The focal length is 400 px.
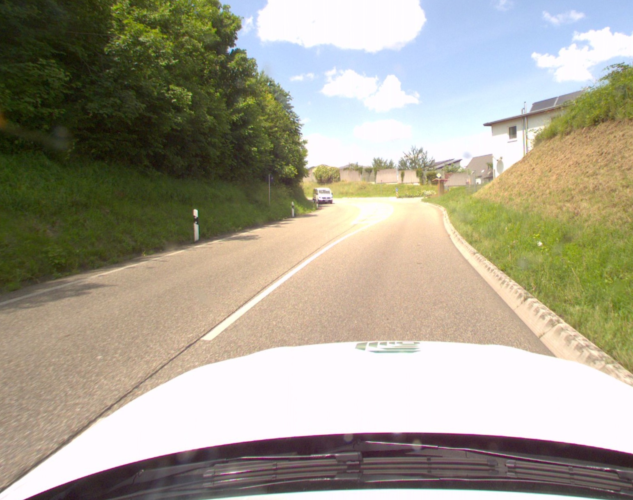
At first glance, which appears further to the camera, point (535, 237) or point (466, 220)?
point (466, 220)

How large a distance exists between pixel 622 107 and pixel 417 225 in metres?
9.14

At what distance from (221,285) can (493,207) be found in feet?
39.6

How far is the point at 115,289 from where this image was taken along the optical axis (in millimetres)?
7125

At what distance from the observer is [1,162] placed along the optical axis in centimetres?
1062

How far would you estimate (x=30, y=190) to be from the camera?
33.7ft

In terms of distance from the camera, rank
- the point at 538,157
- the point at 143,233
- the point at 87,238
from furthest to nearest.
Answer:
the point at 538,157 → the point at 143,233 → the point at 87,238

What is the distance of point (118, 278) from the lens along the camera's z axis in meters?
7.99

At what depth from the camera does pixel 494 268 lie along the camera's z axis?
6.81 m

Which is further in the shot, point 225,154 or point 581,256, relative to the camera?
point 225,154

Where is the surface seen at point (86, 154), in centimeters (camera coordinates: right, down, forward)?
(-810, -349, 1559)

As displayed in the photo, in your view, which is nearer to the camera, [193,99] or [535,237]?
[535,237]

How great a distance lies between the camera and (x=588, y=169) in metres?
9.90

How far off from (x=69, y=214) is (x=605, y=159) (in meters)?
13.9

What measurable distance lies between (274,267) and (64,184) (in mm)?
6804

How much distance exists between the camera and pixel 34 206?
10.2 meters

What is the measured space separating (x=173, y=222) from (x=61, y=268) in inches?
234

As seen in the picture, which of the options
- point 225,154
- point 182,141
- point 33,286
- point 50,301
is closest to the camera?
point 50,301

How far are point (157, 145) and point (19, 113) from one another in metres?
4.78

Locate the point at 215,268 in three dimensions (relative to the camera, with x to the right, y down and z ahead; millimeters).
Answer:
(-1958, 319, 8691)

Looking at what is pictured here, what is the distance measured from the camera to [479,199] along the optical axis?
19573 millimetres

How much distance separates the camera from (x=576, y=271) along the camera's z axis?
5137 mm

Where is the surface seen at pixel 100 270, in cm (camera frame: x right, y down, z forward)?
(-423, 33, 903)
